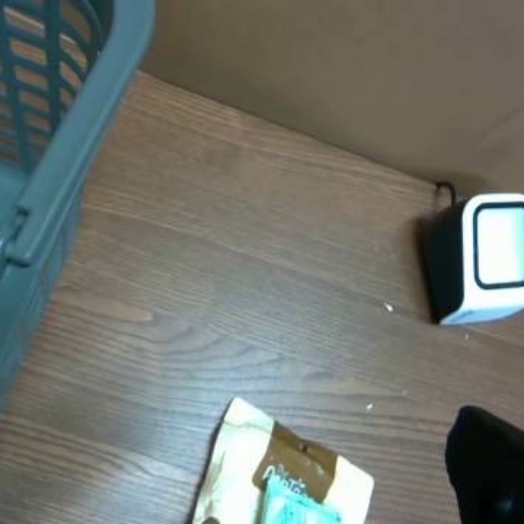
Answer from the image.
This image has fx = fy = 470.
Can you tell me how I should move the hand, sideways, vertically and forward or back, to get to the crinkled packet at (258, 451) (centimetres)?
right 4.7 cm, down 26.0 cm, forward 23.0 cm
